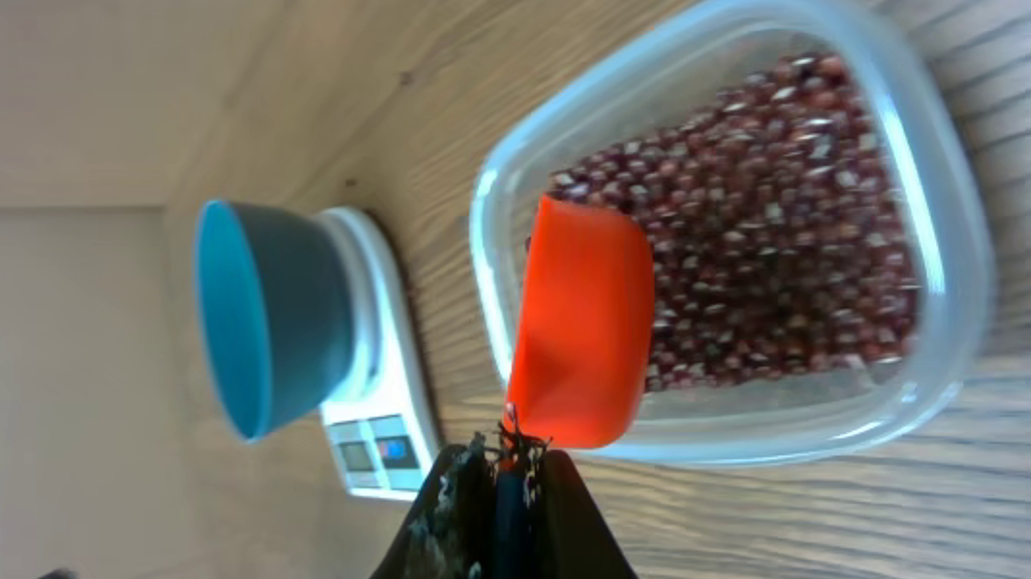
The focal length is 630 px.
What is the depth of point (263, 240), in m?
0.382
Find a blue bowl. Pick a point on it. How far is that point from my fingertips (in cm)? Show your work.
Where the fingertips would meet: at (524, 481), depth ≈ 9.5 cm
Blue bowl: at (271, 280), depth ≈ 37.1 cm
Ahead = object depth - fingertip depth = 37.1 - 9.5 = 27.6 cm
Right of the fingertips ≈ -15.1 cm
Down from the fingertips ≈ -1.8 cm
Straight-line distance = √(ahead² + right² + down²) = √(27.6² + (-15.1)² + (-1.8)²) = 31.5 cm
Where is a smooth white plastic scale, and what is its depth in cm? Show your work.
Pixel: (379, 408)
Opposite edges: (329, 209), (396, 498)
Size in pixels = √((396 - 329)² + (498 - 209)²) = 297 px
True size ≈ 21.5 cm
Depth = focal length · true size / size in pixels = 630 · 21.5 / 297 = 45.6 cm
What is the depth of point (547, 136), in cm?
21.6
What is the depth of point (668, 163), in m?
0.210
